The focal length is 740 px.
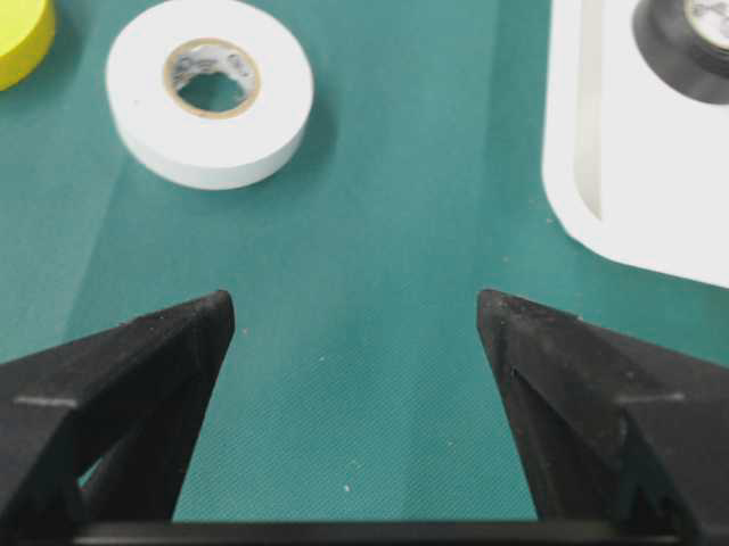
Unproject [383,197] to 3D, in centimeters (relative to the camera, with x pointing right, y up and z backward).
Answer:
(1.0, 3.5, -30.0)

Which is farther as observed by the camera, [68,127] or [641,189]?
[641,189]

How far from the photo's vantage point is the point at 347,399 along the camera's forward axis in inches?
10.58

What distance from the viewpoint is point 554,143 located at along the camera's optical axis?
0.902 ft

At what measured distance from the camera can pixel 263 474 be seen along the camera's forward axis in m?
0.254

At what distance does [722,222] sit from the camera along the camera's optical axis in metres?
0.326

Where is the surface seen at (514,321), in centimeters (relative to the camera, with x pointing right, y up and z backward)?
(2.7, -0.7, -13.1)

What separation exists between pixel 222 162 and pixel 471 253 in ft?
0.342

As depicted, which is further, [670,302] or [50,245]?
[670,302]

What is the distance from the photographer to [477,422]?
0.275 metres

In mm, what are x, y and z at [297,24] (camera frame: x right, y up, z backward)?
(-27, 113, -321)

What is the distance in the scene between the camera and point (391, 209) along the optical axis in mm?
299

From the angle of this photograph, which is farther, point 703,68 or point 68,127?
point 703,68

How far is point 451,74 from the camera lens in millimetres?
328

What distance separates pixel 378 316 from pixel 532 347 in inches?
6.49

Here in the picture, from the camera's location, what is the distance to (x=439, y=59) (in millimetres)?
329

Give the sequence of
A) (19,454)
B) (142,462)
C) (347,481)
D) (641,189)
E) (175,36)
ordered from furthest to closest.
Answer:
(641,189) > (175,36) > (347,481) > (142,462) > (19,454)

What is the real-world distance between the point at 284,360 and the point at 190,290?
4.3 centimetres

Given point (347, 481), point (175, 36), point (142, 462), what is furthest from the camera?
point (175, 36)

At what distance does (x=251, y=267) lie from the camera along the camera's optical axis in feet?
0.915

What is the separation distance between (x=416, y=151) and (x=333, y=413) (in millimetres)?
116

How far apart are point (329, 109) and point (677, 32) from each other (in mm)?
162

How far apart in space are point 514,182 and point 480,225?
27 millimetres
